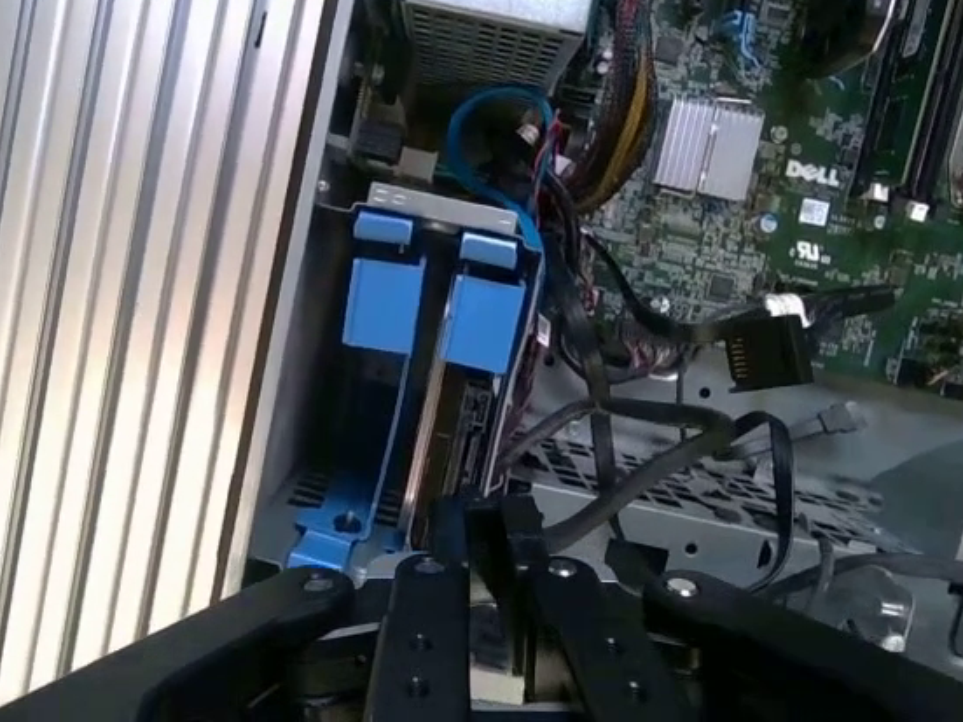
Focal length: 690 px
Weighing the disk at pixel (484, 312) against the black connector at pixel (755, 345) for camera distance, the nearer is the black connector.
For the black connector at pixel (755, 345), the width is 1.6 centimeters.
The actual distance between the black connector at pixel (755, 345) and the disk at pixel (484, 312) is close to 8.2 centimeters.
